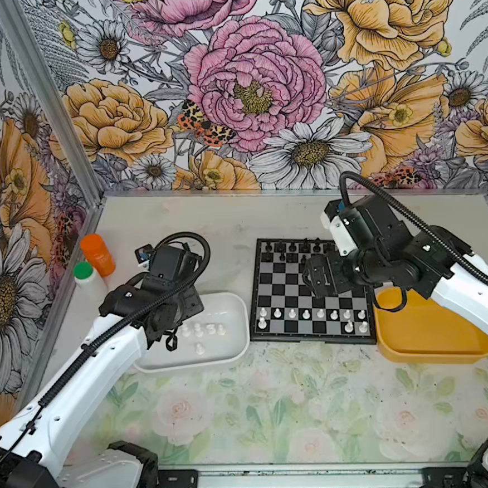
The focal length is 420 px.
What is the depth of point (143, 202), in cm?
124.5
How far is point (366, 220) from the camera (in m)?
0.57
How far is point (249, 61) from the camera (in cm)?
98.4
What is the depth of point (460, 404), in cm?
85.7
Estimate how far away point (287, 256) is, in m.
1.07
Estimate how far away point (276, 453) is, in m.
0.80
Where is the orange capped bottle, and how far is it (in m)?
(94, 246), 0.987 m
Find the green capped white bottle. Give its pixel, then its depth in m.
(87, 284), 0.952 m
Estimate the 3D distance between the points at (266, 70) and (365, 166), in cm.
40.8
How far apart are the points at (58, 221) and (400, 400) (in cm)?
92.5
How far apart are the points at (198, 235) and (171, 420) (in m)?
0.40
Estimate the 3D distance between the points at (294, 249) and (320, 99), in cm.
38.3
